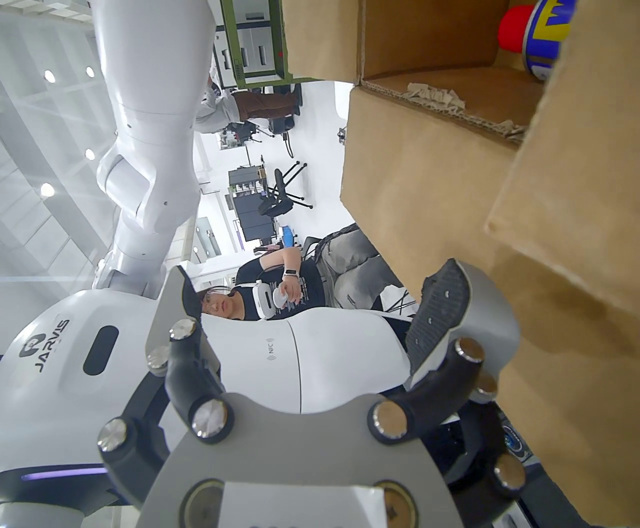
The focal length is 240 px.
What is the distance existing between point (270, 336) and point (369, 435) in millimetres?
366

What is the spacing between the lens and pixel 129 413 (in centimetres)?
7.0

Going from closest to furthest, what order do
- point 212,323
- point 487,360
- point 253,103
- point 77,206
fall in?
1. point 487,360
2. point 212,323
3. point 253,103
4. point 77,206

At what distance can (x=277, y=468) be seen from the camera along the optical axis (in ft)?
0.164

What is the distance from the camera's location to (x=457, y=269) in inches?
3.35

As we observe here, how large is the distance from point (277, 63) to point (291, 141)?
2.110m

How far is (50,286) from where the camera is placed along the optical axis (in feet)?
11.852

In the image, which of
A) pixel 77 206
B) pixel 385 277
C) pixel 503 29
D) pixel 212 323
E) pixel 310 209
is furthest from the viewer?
pixel 77 206

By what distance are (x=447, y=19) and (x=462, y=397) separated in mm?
286

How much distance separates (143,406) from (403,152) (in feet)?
0.621

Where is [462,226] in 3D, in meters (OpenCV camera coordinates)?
(0.083, -0.016, 0.128)

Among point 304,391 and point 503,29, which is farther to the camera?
point 304,391

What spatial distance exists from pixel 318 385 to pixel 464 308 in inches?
13.05

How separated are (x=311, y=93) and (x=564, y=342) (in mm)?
2923

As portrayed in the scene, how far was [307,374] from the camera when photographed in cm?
35.8

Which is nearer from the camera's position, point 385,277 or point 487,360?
point 487,360

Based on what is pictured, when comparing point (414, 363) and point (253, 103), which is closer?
point (414, 363)

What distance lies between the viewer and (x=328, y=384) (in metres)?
0.354

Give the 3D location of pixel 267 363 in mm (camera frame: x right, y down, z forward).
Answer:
(-64, 163, 359)

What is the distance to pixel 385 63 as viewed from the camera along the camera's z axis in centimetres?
21.1

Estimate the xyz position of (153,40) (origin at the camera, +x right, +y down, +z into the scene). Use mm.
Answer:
(-103, -142, 147)

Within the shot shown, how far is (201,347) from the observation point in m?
0.082

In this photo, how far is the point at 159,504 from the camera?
1.74 inches
